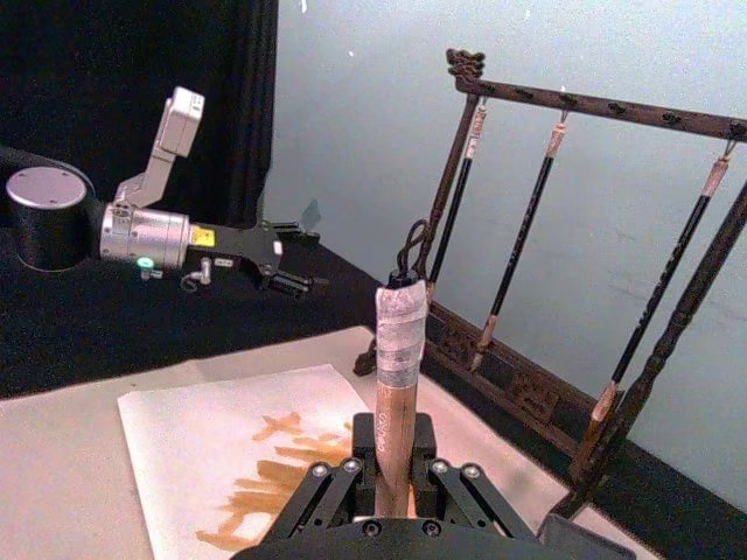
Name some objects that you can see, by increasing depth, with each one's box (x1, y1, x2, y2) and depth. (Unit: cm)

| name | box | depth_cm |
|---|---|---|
| white paper sheet | [118, 365, 368, 560] | 38.5 |
| dark wooden brush rack | [405, 49, 747, 518] | 49.5 |
| black curtain | [0, 0, 278, 225] | 87.2 |

